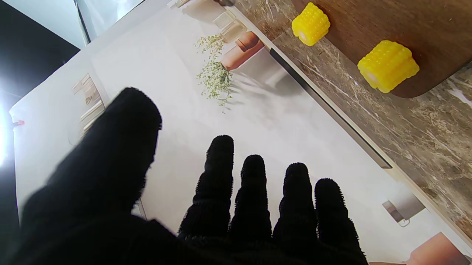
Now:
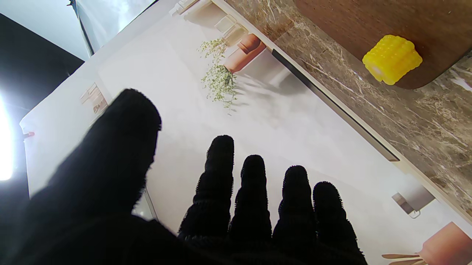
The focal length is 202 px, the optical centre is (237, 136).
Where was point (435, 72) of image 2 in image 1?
[432, 81]
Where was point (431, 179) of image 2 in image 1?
[422, 188]
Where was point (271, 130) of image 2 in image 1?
[265, 131]
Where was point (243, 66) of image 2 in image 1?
[240, 63]
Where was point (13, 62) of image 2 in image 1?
[8, 48]
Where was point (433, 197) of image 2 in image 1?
[424, 206]
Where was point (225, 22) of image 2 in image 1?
[224, 18]
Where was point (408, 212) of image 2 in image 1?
[397, 221]
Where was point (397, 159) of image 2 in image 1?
[390, 167]
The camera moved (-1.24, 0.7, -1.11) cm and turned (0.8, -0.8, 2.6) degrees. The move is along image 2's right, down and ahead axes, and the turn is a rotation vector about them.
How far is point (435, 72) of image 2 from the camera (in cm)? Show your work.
Same point in image 1: (432, 81)
Lens distortion: small
Corrected for the turn = (432, 81) rotated by (-0.8, 0.8, -2.6) degrees = (434, 74)
Parallax in y = 74 - 72 = 2 px, too small to triangulate
Depth by eye ≈ 20.4 cm
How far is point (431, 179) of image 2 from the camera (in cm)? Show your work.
Same point in image 1: (422, 188)
Lens distortion: small
Corrected for the turn = (422, 188) rotated by (-0.8, 0.8, -2.6) degrees = (430, 183)
Parallax in y = 183 - 179 = 4 px, too small to triangulate
Depth by eye ≈ 37.6 cm
